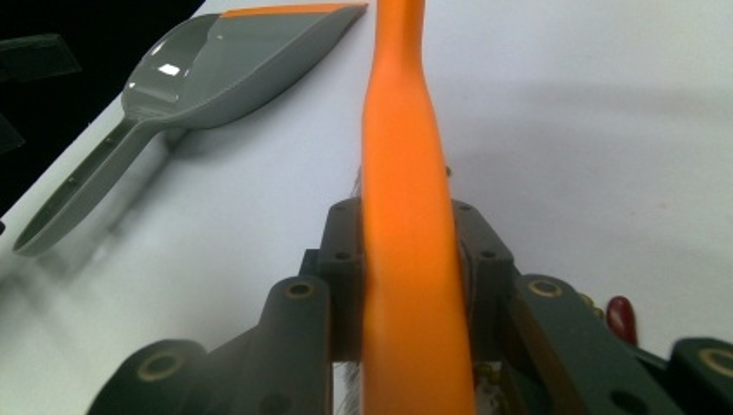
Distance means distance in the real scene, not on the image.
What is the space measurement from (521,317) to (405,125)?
0.168 ft

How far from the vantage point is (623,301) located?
0.111 metres

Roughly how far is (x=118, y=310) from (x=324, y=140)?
0.152m

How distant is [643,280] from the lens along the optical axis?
0.112 m

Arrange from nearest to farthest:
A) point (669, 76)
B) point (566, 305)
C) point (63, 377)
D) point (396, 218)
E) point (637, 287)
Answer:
point (566, 305) < point (396, 218) < point (637, 287) < point (669, 76) < point (63, 377)

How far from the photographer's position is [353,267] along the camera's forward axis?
0.245 feet

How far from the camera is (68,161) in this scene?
35.7 centimetres

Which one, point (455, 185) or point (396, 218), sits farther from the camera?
point (455, 185)

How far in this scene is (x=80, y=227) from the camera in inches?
10.97

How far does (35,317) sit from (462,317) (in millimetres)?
297

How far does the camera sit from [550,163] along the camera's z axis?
0.144 m

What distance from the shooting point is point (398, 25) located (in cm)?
9.2

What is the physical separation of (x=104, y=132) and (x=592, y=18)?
1.303 ft

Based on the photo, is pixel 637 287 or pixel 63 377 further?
pixel 63 377

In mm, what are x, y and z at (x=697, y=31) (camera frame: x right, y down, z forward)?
(128, -67, 145)

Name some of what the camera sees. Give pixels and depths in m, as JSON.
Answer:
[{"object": "dustpan", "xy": [215, 70], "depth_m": 0.313}]

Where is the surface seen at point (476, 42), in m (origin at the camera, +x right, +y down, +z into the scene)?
(0.058, -0.086, 0.195)

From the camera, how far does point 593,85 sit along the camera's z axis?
0.152 m
